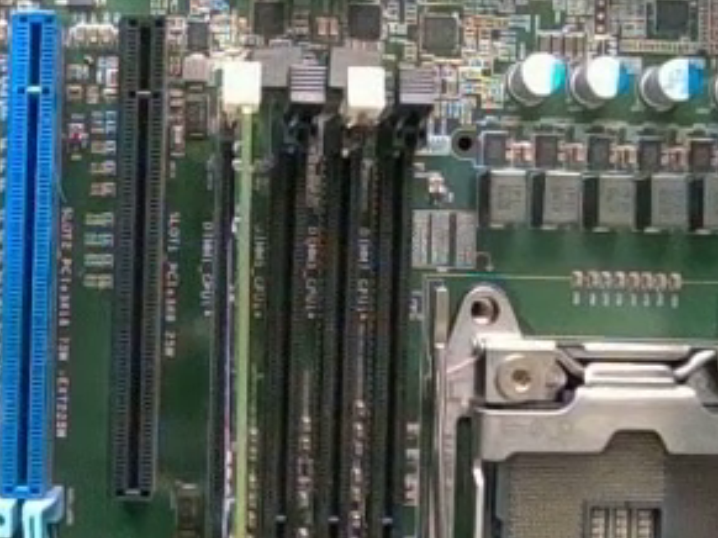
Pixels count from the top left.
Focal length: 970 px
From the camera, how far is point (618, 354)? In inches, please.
7.8 inches
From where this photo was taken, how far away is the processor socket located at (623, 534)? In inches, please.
7.8 inches
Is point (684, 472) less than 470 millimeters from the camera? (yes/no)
Yes
